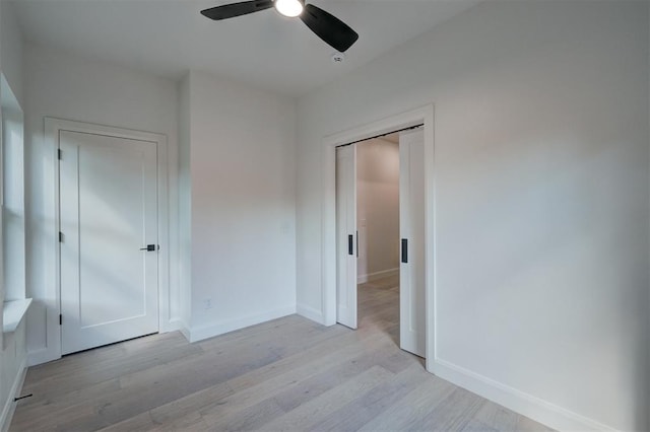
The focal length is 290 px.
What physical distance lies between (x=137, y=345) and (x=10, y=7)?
9.80ft

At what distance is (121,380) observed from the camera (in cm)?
236

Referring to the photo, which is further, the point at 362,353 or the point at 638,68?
the point at 362,353

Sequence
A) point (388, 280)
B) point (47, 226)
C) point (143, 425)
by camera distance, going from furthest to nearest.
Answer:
point (388, 280) → point (47, 226) → point (143, 425)

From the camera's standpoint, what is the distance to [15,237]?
8.06ft

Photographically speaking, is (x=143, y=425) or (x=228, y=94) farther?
(x=228, y=94)

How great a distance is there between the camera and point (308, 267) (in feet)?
12.3

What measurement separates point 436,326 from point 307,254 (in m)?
1.82

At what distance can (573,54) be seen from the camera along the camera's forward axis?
5.68ft

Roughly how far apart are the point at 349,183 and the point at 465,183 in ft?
4.82

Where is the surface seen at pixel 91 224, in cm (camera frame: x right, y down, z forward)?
(-230, 9, 289)

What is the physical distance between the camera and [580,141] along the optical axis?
1.71 m

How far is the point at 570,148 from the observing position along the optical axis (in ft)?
5.71

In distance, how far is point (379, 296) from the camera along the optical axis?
470cm

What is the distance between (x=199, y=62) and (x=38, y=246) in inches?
89.5

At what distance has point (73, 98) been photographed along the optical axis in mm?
2795

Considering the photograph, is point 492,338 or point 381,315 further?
point 381,315

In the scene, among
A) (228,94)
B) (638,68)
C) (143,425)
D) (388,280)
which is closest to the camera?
(638,68)

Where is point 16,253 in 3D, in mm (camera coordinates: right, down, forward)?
(-2591, 312, 2459)

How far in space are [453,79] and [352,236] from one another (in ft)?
6.15

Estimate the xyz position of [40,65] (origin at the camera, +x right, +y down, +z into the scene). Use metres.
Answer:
(-2.57, -1.36, 2.63)

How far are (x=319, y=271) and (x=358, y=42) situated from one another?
2.46 m

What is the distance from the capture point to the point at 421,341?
2721 mm
